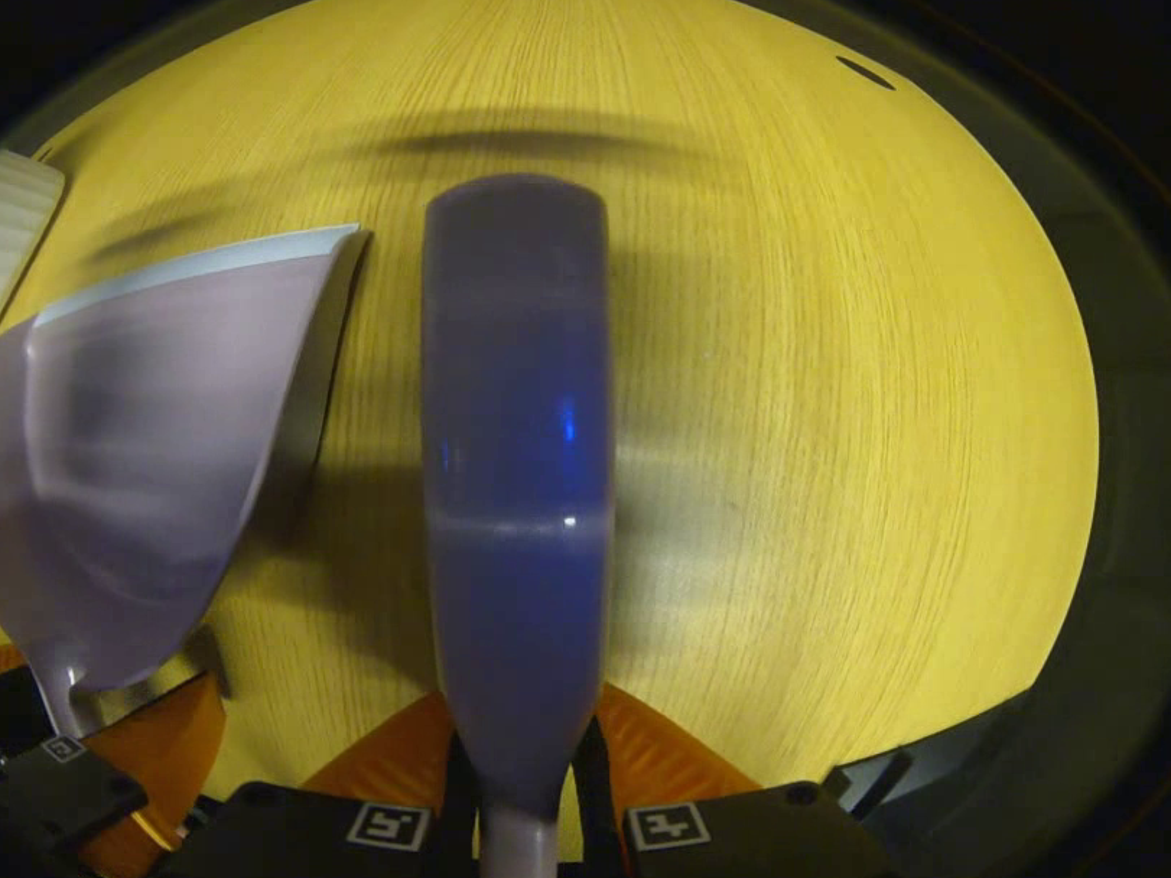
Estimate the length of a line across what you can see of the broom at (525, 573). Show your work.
Actual size ≈ 3.5 cm
Edges: (429, 573), (607, 573)
Apparent size = 607 - 429 = 178 px
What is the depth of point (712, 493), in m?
0.133
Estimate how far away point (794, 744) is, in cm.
15.6
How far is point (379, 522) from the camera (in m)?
0.139
